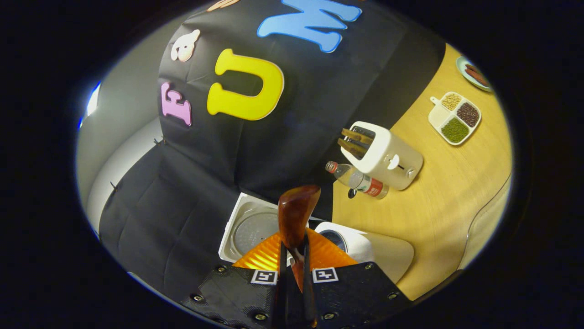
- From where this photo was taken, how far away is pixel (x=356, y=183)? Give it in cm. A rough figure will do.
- Approximately 38 centimetres
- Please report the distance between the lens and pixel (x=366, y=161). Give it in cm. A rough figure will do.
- Approximately 32 centimetres
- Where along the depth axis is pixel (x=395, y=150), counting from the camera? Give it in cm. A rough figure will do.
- Approximately 26 centimetres
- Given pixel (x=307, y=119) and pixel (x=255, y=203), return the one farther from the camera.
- Pixel (x=307, y=119)
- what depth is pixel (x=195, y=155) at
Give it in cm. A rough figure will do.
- Approximately 79 centimetres
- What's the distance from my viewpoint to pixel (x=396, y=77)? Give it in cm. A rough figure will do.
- Approximately 30 centimetres
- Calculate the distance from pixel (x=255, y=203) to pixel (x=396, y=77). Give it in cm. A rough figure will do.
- Approximately 64 centimetres
